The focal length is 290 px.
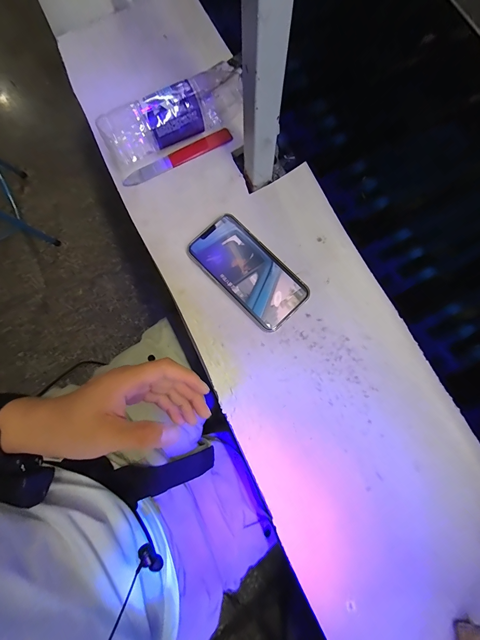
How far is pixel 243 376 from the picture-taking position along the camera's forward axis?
36.7 centimetres

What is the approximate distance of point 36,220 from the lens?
1.221 meters

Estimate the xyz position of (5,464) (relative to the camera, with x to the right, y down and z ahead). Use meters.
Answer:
(-0.209, 0.129, 0.258)

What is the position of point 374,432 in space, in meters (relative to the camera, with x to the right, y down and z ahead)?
(0.162, 0.135, 0.348)

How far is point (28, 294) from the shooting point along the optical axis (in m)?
1.179

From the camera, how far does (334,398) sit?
14.08 inches

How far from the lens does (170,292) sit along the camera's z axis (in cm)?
38.6

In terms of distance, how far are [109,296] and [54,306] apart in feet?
0.721

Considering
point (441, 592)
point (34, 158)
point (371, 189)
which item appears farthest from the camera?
point (34, 158)

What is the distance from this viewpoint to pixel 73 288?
1.201 meters

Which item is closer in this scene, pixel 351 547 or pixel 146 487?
pixel 351 547

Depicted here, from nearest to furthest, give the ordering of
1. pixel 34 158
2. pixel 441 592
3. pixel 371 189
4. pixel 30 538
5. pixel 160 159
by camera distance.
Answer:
pixel 30 538, pixel 441 592, pixel 160 159, pixel 371 189, pixel 34 158

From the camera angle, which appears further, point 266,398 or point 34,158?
point 34,158

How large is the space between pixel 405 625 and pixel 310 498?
0.150 metres

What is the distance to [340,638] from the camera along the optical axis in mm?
307

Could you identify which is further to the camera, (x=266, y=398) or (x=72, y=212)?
(x=72, y=212)

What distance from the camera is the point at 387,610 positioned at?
0.312m

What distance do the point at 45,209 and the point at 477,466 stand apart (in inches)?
61.67

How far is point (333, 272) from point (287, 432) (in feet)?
0.707

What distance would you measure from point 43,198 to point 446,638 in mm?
1681

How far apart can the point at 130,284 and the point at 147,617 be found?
1045mm

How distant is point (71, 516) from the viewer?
29.1 cm

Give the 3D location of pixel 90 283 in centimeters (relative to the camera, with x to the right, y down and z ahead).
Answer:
(-60.6, -14.8, 117.1)
